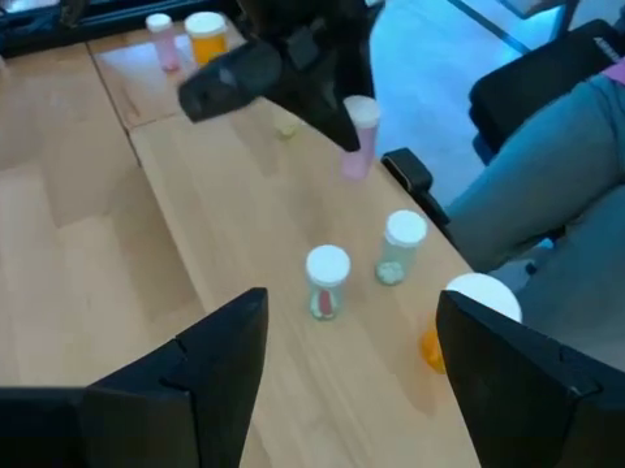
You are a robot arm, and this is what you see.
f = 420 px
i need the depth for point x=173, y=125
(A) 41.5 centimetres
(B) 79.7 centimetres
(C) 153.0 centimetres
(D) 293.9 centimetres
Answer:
A
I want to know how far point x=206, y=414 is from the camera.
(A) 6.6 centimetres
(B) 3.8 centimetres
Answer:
A
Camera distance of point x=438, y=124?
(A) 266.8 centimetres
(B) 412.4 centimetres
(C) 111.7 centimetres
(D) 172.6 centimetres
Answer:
D
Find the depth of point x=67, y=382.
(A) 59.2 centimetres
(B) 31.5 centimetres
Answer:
B
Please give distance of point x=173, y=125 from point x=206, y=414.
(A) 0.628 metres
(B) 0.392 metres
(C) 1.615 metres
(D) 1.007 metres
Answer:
B
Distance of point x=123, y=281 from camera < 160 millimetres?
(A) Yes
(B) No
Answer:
B
